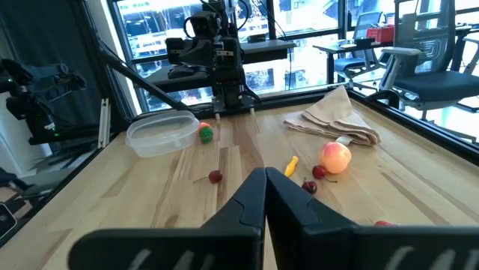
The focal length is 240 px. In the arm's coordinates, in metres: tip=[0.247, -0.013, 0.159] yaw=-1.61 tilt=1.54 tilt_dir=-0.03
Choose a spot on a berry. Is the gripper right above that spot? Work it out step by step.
Berry: at (215, 176)
Going straight down, the gripper lands: below the picture
Error right in the picture ≈ -0.080 m
Error up in the picture ≈ 0.271 m
Picture right, in the arm's axes = (cos(yaw), sin(yaw)) = (cos(-1.61), sin(-1.61)) = (-0.039, -0.999)
Picture up, in the arm's axes = (-sin(yaw), cos(yaw)) = (0.999, -0.039)
Move = error right * picture right + error up * picture up = -0.080 * (-0.039, -0.999) + 0.271 * (0.999, -0.039) = (0.274, 0.069) m
Target = tip + move = (0.247, -0.013) + (0.274, 0.069) = (0.521, 0.056) m
Distance to move = sqrt(0.274^2 + 0.069^2) = 0.283 m
Lined up (within 0.02 m)? 0.283 >= 0.02, so no
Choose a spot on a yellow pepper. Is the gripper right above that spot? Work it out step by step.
Yellow pepper: at (290, 168)
Going straight down, the gripper lands: below the picture
Error right in the picture ≈ 0.049 m
Error up in the picture ≈ 0.272 m
Picture right, in the arm's axes = (cos(yaw), sin(yaw)) = (cos(-1.61), sin(-1.61)) = (-0.039, -0.999)
Picture up, in the arm's axes = (-sin(yaw), cos(yaw)) = (0.999, -0.039)
Move = error right * picture right + error up * picture up = 0.049 * (-0.039, -0.999) + 0.272 * (0.999, -0.039) = (0.270, -0.060) m
Target = tip + move = (0.247, -0.013) + (0.270, -0.060) = (0.517, -0.073) m
Distance to move = sqrt(0.270^2 + (-0.060)^2) = 0.277 m
Lined up (within 0.02 m)? 0.277 >= 0.02, so no
